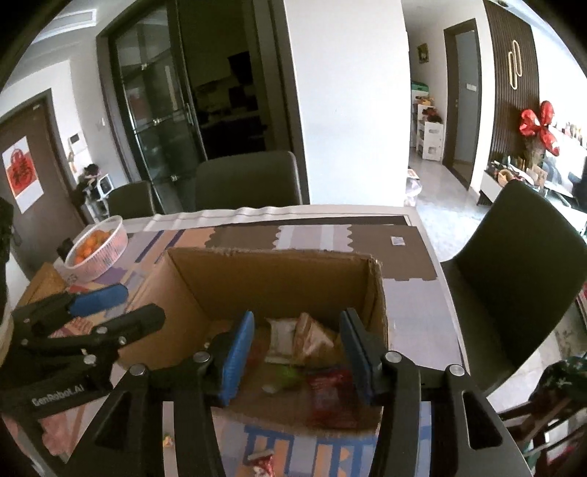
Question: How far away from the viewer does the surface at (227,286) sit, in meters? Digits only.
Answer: 0.257

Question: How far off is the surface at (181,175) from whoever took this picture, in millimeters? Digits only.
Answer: 1585

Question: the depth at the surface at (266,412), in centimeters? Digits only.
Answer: 21.9

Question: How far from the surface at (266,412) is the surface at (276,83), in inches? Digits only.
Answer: 57.5

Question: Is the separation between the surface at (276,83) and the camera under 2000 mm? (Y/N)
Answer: Y.

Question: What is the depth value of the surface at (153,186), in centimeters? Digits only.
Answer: 165.5

